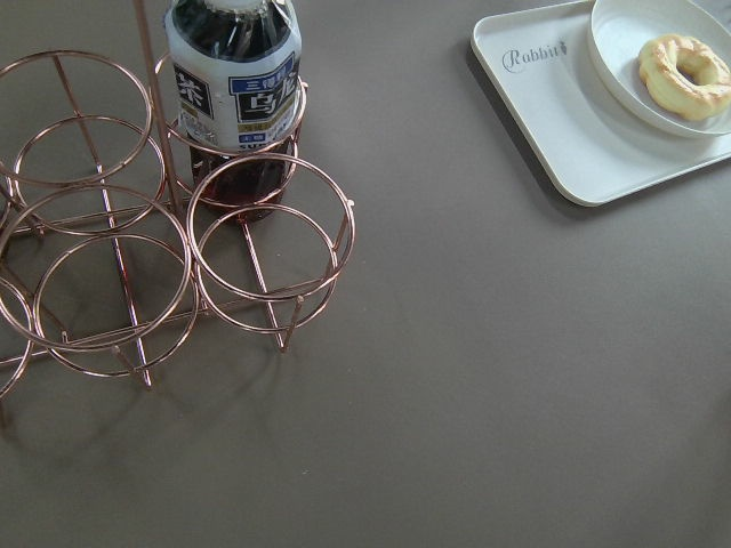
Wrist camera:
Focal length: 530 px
How far is it from the point at (23, 343) over to the point at (133, 187) in centimeters? A rough figure will do. Spell it out.
Answer: thirteen centimetres
What is the distance between the point at (652, 154) and the point at (491, 61), measured point to point in centimeters? A rough figure will do. Spell it out.
Answer: eighteen centimetres
Assess if the point at (491, 61) is at a larger distance from the camera than the point at (23, 343). Answer yes or no.
Answer: yes
What distance separates the point at (46, 256) from the camera in centimeters? A rough figure will do. Spell it out.
Answer: thirty-six centimetres
Report the depth value at the point at (112, 267). [centimeters] A rough figure will do. Spell it out.
Answer: thirty-seven centimetres
